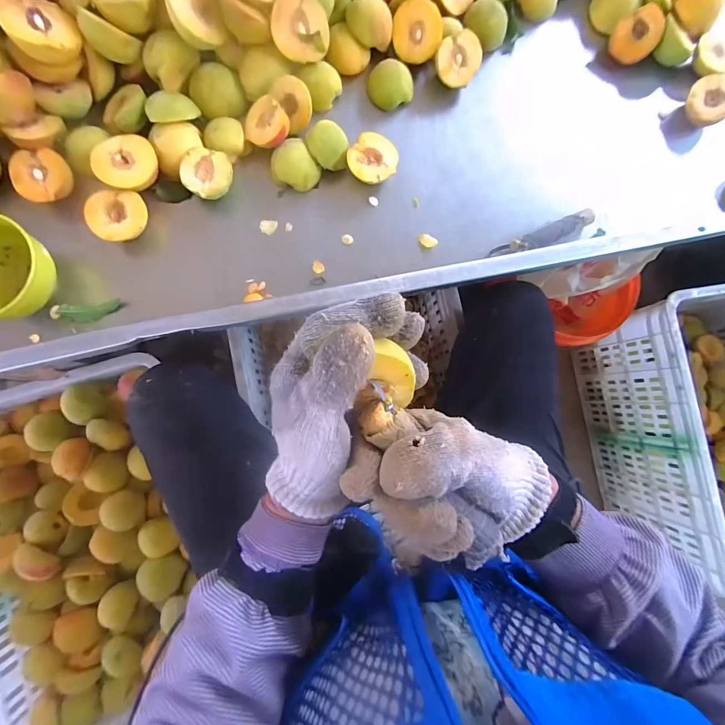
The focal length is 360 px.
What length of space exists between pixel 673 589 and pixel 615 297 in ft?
1.99

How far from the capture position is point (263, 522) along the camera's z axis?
0.23m

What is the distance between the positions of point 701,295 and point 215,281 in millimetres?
759

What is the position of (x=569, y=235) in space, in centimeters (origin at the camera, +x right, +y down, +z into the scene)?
(25.4, -15.5, 44.1)

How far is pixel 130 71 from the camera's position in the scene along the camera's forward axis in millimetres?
427

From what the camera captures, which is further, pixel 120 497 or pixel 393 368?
pixel 120 497

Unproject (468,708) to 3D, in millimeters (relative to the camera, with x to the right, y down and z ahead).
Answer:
(56, 183, 190)

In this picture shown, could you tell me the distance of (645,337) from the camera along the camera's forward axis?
2.147ft

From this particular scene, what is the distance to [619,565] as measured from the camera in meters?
0.24

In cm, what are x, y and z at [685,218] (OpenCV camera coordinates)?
(39.0, -17.4, 43.5)

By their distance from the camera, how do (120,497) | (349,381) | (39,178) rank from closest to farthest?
(349,381) < (39,178) < (120,497)

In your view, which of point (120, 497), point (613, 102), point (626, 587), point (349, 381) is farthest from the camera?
point (120, 497)

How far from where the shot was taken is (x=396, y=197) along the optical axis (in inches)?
18.05

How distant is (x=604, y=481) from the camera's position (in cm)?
81.3

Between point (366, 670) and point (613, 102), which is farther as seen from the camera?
point (613, 102)

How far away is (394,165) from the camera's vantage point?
440 mm

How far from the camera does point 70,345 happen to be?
0.38m

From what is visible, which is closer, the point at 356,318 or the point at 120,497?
the point at 356,318

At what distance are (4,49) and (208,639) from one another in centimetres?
60.8

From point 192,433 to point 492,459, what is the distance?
315mm

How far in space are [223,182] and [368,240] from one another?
18.5 centimetres

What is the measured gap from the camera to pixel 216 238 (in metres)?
0.45

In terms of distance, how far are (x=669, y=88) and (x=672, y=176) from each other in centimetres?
12.0
